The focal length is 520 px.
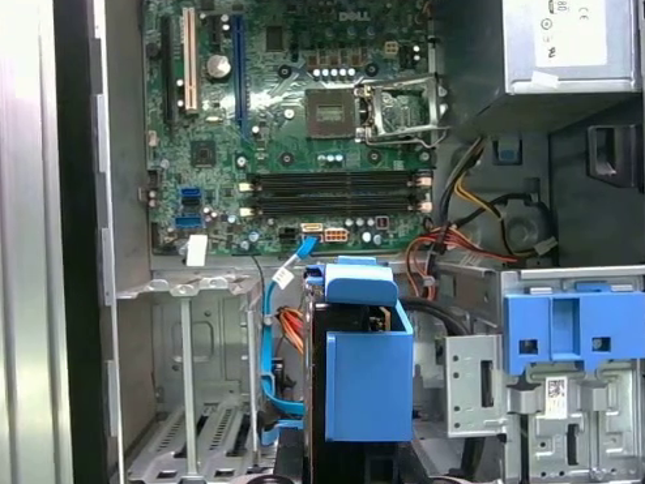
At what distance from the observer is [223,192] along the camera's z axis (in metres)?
0.44

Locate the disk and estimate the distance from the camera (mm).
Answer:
(368, 381), 119 mm

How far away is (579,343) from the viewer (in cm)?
29.9

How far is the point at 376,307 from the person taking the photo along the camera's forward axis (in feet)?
0.42

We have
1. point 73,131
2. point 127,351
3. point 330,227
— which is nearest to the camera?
point 73,131

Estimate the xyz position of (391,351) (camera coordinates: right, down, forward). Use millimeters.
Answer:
(16, 26, 120)

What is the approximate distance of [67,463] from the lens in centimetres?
45.6

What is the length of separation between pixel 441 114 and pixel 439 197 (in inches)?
2.86

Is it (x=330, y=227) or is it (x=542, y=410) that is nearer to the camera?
(x=542, y=410)

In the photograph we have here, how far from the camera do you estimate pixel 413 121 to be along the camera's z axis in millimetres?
446

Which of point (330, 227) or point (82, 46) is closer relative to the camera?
point (82, 46)

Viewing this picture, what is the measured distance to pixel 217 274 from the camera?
0.45m

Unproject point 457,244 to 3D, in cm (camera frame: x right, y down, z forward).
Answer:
(10.7, 0.2, 41.1)

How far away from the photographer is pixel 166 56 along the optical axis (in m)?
0.43

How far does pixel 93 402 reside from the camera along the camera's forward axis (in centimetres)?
28.4

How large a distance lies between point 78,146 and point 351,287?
224 millimetres

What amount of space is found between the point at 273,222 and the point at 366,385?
1.059ft

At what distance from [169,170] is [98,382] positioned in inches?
8.22
